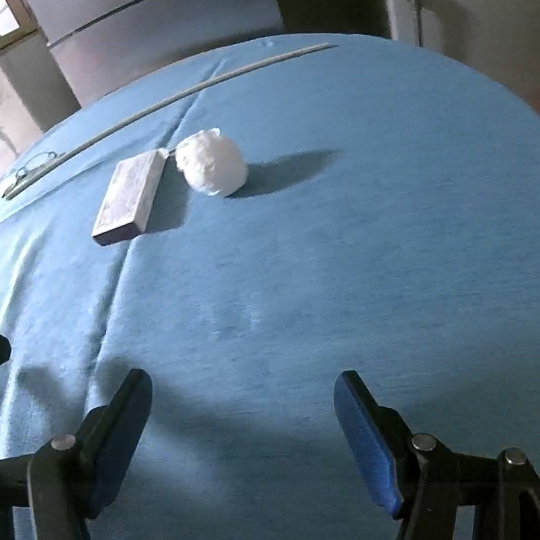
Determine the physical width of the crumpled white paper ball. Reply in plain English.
1.9 inches

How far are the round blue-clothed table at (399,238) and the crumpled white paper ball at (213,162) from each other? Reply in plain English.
5.4 inches

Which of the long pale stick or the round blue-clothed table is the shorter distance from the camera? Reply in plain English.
The closer one is the round blue-clothed table.

